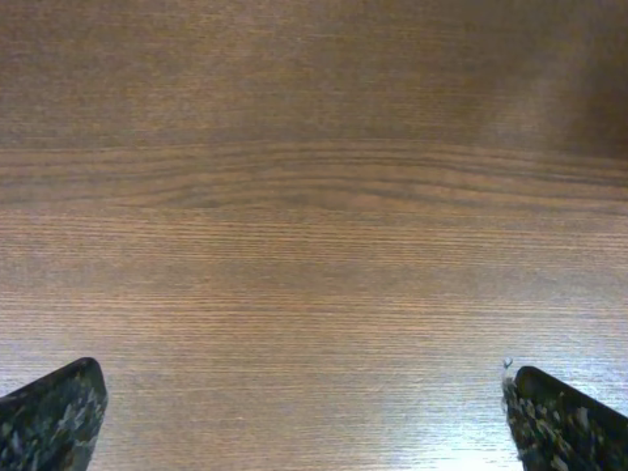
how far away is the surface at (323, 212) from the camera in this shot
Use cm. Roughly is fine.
26cm.
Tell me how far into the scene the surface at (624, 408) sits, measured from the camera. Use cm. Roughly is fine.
28cm.
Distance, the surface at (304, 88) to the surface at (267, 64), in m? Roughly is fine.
0.03m.
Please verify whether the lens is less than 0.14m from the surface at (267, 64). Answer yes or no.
No.
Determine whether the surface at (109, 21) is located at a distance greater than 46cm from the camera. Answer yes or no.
No.
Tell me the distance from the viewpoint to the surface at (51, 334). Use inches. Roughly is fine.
10in.
